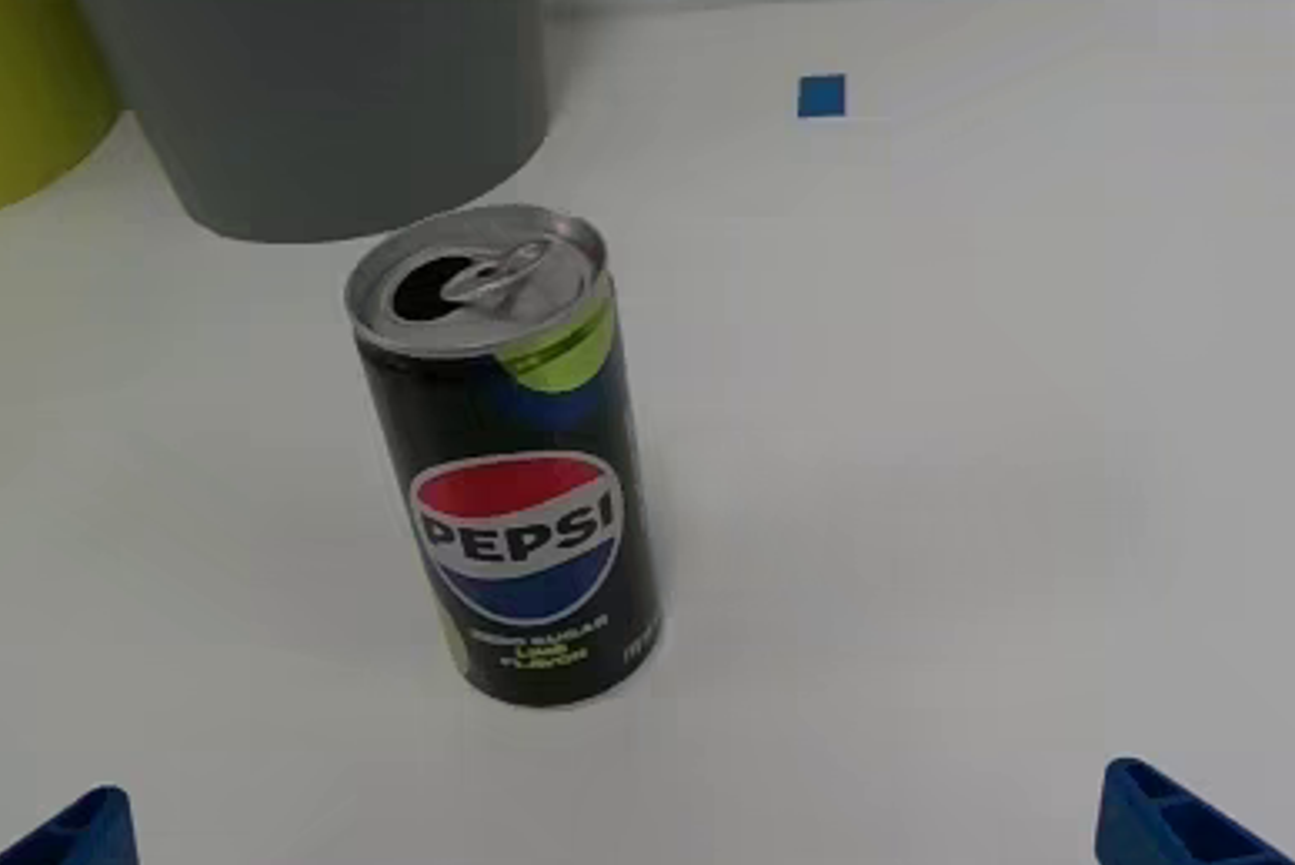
> Please work out how wide the black can is. (in cm) Tell me briefly.
Close to 4.8 cm.
> Please tell me the depth of the black can as seen from the camera. (in cm) Tell me briefly.
Roughly 25.1 cm from the viewpoint.
> wondering how long the black can is
(in cm) Answer in a sentence.
I'd guess 11.2 cm.
